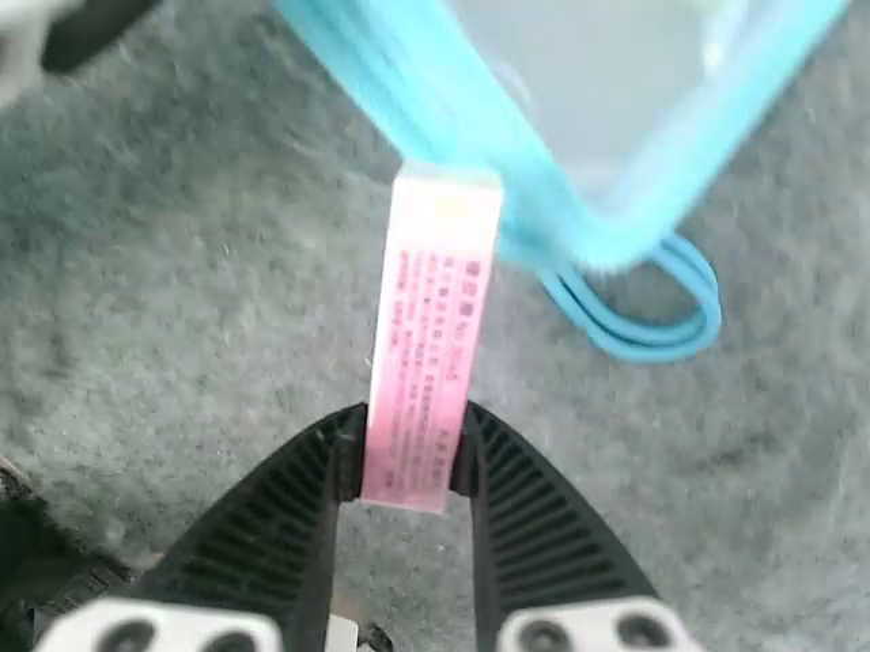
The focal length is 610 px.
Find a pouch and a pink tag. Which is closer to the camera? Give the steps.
Pouch: at (612, 124), depth ≈ 20.8 cm
Pink tag: at (432, 313), depth ≈ 11.3 cm
Depths: 11.3 < 20.8
Closer to the camera: pink tag
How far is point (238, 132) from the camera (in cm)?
20.2
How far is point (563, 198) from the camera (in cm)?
17.6
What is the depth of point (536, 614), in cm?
8.0
